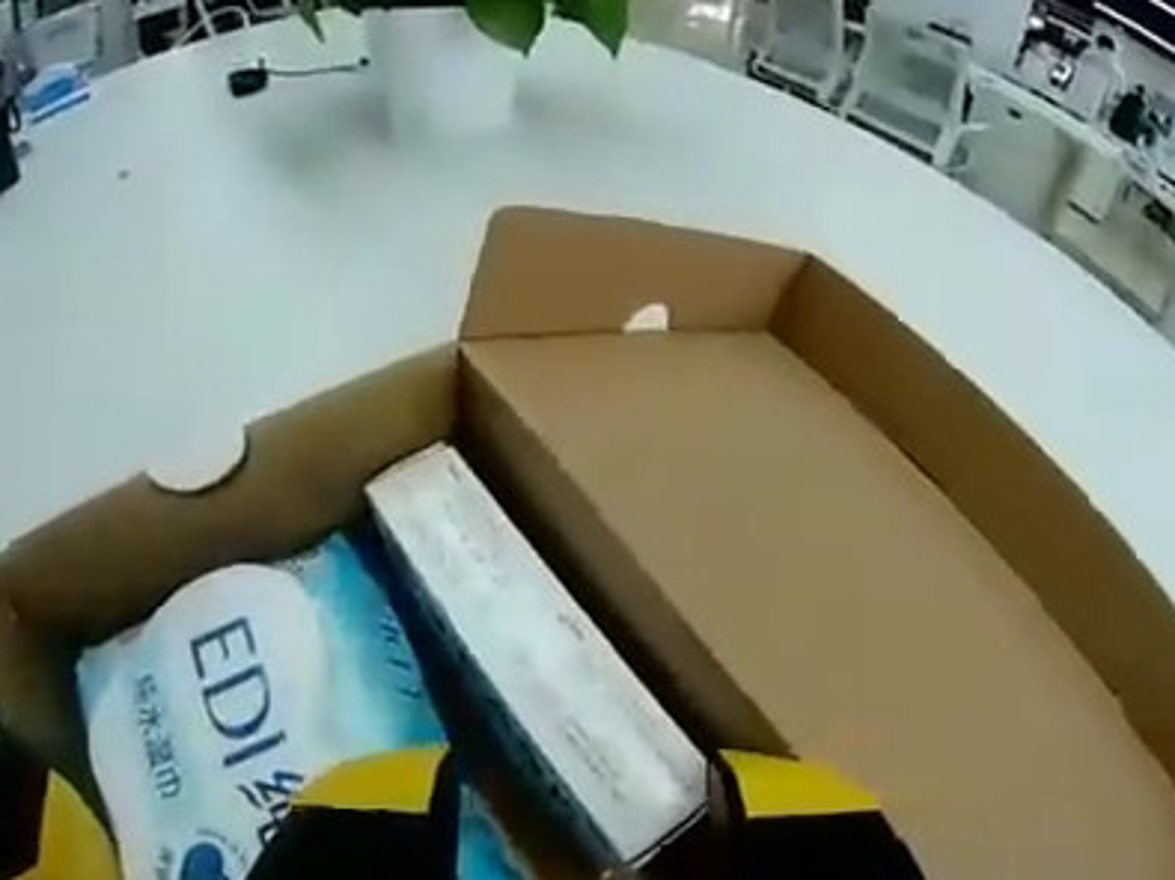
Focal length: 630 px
Q1. To move the long white carton seen at (587, 729) onto the spot where the box seen at (837, 560) is, which way and how far in camera left/right, up/down and forward/back?
a: 6 cm left; 3 cm up; 2 cm forward
b: 6 cm left; 3 cm down; 2 cm forward
c: 6 cm right; 3 cm down; 2 cm forward
d: 6 cm right; 3 cm up; 2 cm forward
A1. d

Q2. Is the long white carton seen at (587, 729) more than 1.4 cm wide?
a: No
b: Yes
A2. b

